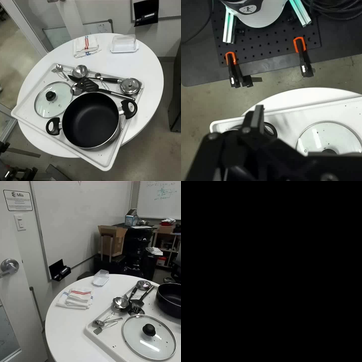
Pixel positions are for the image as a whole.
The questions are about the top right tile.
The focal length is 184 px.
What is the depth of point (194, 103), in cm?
166.6
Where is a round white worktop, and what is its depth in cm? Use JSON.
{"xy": [303, 96], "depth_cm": 69.2}
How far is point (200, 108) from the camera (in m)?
1.66
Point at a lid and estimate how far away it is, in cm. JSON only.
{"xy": [331, 136], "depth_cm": 68.3}
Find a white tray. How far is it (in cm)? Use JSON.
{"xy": [349, 108], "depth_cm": 65.7}
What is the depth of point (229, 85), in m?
1.56
